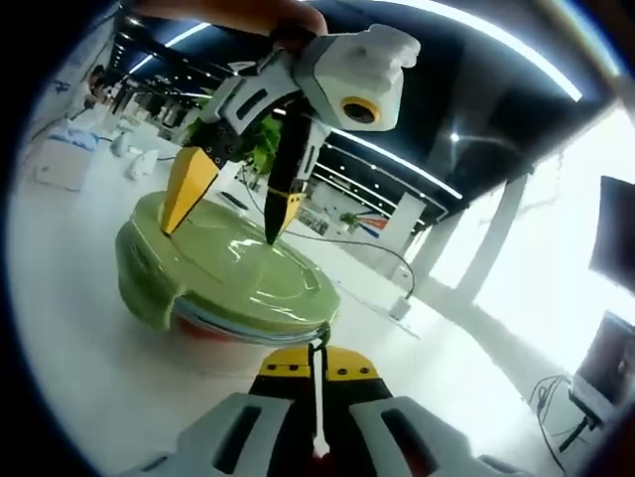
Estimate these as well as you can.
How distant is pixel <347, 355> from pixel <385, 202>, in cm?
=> 593.5
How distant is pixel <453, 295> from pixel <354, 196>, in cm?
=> 401.4
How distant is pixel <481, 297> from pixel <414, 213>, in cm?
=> 405.6
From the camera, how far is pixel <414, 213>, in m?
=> 5.437
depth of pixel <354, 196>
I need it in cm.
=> 571.1
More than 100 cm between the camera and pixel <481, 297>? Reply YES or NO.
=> YES
